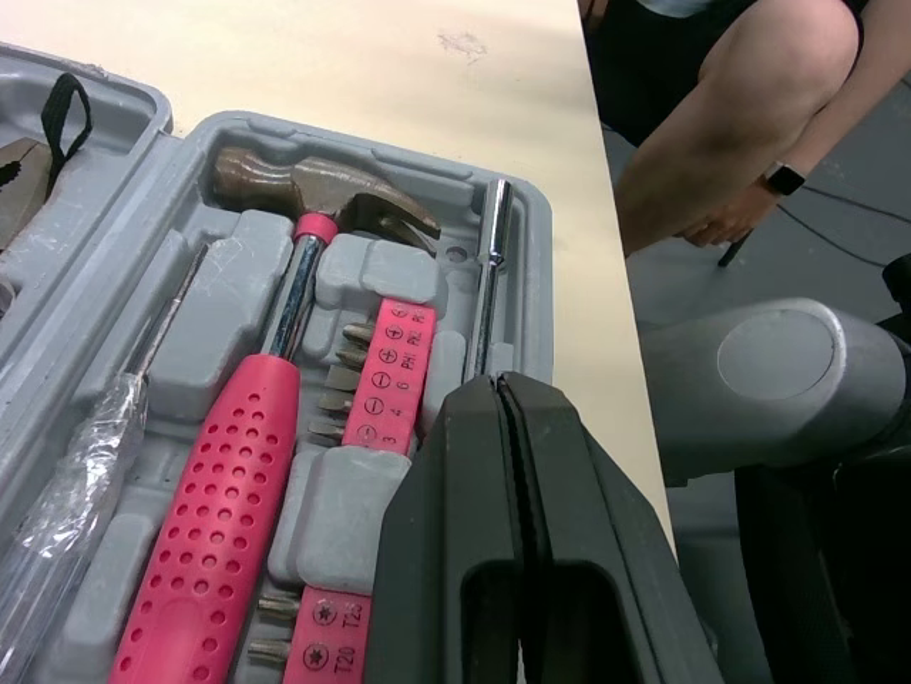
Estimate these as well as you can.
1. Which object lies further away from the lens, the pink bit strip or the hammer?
The hammer
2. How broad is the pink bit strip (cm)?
1.6 cm
